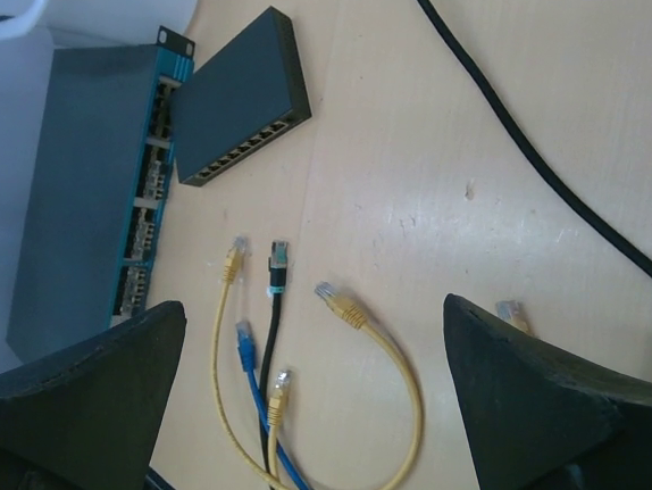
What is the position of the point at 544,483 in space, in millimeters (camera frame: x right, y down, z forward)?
(39, 43, 79)

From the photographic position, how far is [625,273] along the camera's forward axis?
228 mm

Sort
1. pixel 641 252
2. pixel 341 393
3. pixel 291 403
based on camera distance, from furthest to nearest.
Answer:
pixel 291 403
pixel 341 393
pixel 641 252

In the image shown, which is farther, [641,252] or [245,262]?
[245,262]

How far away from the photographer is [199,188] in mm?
464

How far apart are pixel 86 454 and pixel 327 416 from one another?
10.73 inches

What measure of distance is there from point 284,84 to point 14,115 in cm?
54.2

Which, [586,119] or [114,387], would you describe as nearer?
[114,387]

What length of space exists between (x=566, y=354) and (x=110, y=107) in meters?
0.542

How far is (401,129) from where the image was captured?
0.319 m

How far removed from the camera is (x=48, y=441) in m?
0.077

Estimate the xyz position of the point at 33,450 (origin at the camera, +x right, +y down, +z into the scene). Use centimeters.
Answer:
(-4.8, 3.4, 7.3)

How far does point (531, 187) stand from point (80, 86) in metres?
0.552

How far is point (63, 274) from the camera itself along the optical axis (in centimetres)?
56.0

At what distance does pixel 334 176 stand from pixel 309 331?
12.4 cm

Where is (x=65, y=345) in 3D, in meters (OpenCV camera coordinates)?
(-0.318, 0.122, 0.543)

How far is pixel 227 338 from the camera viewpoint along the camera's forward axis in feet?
1.383

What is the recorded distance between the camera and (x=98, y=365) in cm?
9.3

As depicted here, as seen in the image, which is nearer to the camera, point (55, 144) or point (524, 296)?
point (524, 296)

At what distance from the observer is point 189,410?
451mm

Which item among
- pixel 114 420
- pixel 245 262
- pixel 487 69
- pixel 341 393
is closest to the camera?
pixel 114 420

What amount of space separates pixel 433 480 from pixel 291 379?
13.4 centimetres

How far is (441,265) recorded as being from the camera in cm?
29.3
